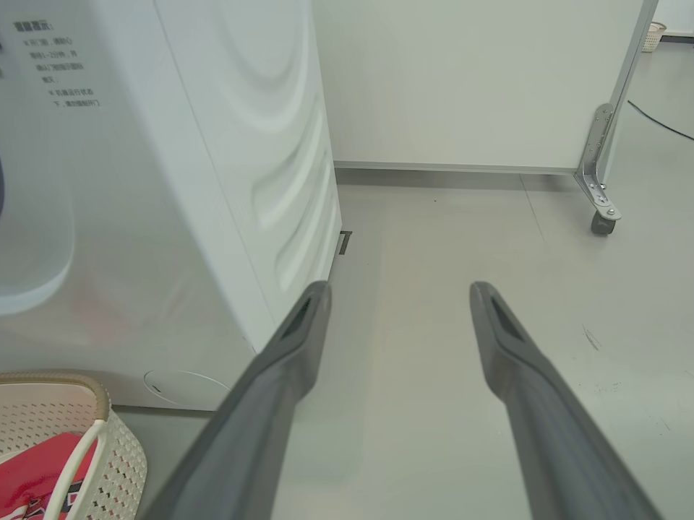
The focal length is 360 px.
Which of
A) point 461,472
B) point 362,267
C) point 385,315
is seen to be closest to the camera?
point 461,472

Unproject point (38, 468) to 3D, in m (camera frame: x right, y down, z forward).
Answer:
(-0.371, 0.250, 0.428)

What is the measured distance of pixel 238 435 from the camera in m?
0.063

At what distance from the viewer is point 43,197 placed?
0.987ft

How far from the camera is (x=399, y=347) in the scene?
57.6cm

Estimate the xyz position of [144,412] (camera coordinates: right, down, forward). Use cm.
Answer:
(-29.9, 22.5, 53.3)

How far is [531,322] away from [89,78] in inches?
24.61

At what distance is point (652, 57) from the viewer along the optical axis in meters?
2.112

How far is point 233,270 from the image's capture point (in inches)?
13.36

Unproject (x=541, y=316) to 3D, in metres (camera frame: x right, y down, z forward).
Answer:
(0.342, 0.099, 0.587)

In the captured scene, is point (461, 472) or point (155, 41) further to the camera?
point (461, 472)

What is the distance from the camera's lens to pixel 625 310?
569mm

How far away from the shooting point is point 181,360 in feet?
1.340

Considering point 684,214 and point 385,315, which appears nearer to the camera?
point 385,315

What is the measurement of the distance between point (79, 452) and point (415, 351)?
1.412 ft

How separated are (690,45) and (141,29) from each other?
12.421ft

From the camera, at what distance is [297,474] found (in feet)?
1.454

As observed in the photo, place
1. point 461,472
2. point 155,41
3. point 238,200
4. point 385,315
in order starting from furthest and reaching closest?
1. point 385,315
2. point 461,472
3. point 238,200
4. point 155,41

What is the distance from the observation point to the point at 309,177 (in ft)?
1.946

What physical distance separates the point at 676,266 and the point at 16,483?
1102mm

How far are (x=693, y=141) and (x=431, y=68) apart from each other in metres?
1.032

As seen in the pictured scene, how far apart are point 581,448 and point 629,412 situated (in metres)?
0.551

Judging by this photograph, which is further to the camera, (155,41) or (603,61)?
(603,61)
